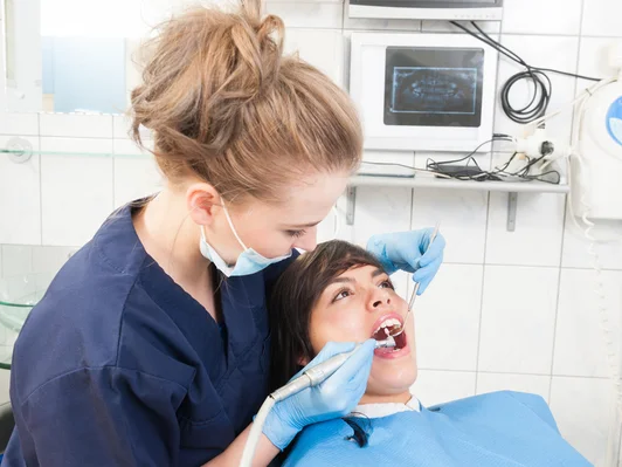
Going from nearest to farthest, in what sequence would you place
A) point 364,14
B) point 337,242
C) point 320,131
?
point 320,131 < point 337,242 < point 364,14

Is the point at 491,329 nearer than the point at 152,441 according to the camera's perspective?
No

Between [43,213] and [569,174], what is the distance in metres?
1.98

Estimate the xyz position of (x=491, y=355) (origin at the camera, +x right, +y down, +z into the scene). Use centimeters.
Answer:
(70, 47, 236)

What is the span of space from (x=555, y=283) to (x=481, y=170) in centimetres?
56

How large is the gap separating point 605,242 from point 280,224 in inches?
65.9

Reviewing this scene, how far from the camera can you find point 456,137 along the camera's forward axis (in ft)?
7.23

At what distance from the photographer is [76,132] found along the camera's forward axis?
7.61 ft

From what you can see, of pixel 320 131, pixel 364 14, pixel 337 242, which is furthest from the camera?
pixel 364 14

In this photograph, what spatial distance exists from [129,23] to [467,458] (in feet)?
6.20

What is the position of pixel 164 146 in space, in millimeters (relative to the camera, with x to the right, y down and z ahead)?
(-242, -143, 1015)

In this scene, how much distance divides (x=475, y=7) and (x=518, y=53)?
10.8 inches

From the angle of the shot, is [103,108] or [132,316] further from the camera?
[103,108]

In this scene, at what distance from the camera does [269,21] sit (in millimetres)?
991

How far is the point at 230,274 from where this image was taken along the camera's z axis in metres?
1.12

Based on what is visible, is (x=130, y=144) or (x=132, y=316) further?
(x=130, y=144)

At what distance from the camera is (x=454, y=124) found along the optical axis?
7.21 ft

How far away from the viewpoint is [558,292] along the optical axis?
2305mm

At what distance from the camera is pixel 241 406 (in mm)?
1300

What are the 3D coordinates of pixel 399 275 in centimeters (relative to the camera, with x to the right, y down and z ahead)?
(33, 16, 231)

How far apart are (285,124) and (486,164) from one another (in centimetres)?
147

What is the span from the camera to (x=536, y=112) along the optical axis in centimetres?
221

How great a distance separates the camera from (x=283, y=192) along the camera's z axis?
1014 mm
